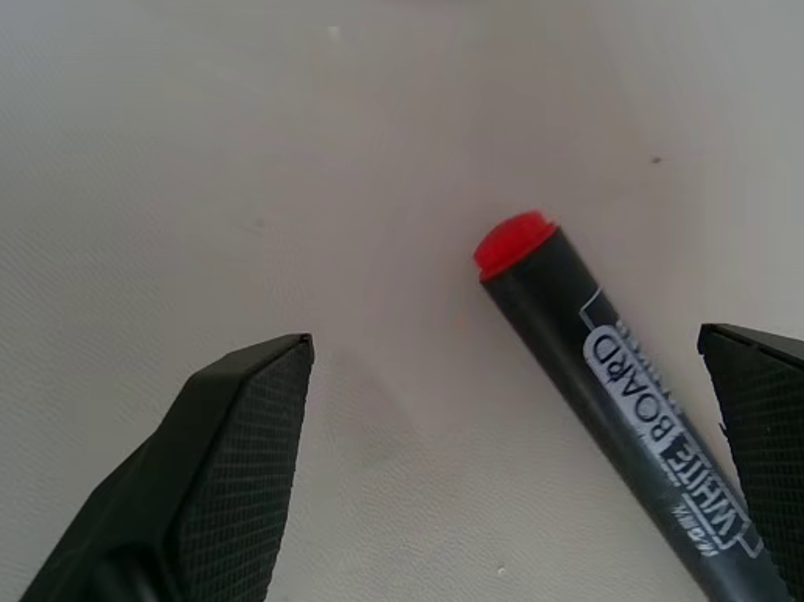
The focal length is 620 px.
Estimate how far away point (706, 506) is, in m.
0.119
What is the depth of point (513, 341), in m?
0.124
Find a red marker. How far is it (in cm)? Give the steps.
Pixel: (632, 394)
Opposite edges: (622, 476), (693, 429)
Size in the image = √((693 − 622)² + (476 − 429)²) = 85 px
Physical size ≈ 1.7 cm
Depth = focal length × physical size ÷ size in the image = 620 × 1.7 ÷ 85 = 12.4 cm
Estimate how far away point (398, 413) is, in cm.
11.3
